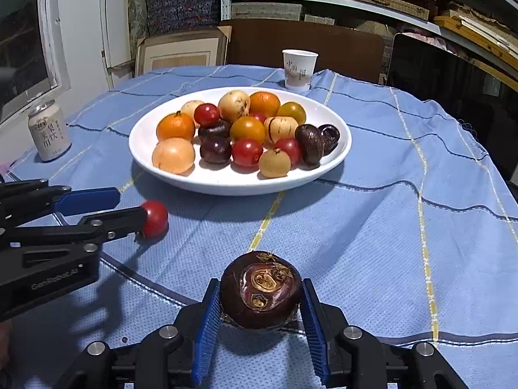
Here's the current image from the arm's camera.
Nudge the red tomato at (155, 223) a little leftward in the picture: are the dark purple-brown fruit at (261, 287) and the red tomato at (155, 223) then further apart or closer together?
A. closer together B. further apart
B
Working up from the photo's lower edge, would the dark purple-brown fruit at (261, 287) be met later than the red tomato at (155, 223)?
A. yes B. no
B
If this photo were flipped vertically, top to bottom, would the dark purple-brown fruit at (261, 287) be on the right or left side of the red tomato at (155, 223)?
A. right B. left
A
With fake shallow focus locked on the nearest part of the scene, which of the dark purple-brown fruit at (261, 287) or the red tomato at (155, 223) would look crisper?
A. the red tomato B. the dark purple-brown fruit
B
